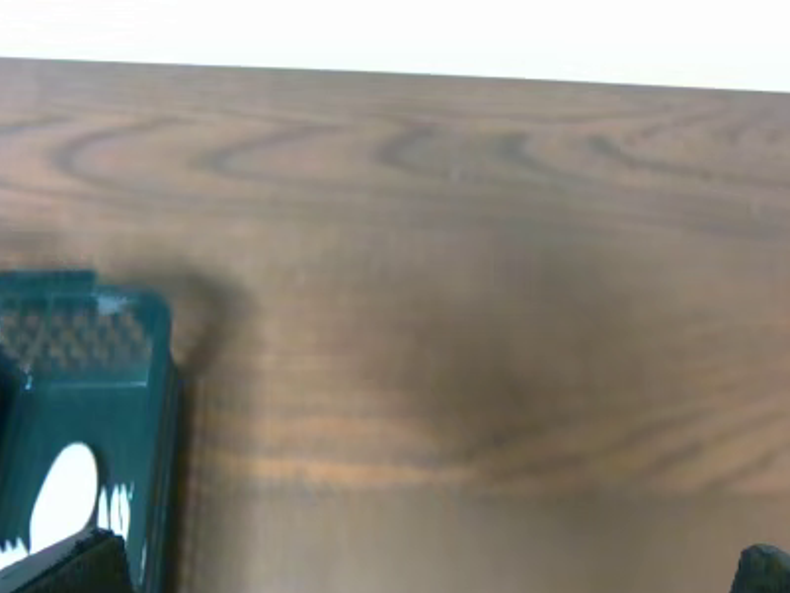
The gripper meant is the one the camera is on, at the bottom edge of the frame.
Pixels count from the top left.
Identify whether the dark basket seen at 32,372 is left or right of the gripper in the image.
left
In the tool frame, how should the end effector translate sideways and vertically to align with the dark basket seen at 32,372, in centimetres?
23.2 to the left, then 9.5 down
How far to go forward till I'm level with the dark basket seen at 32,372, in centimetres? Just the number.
26.2
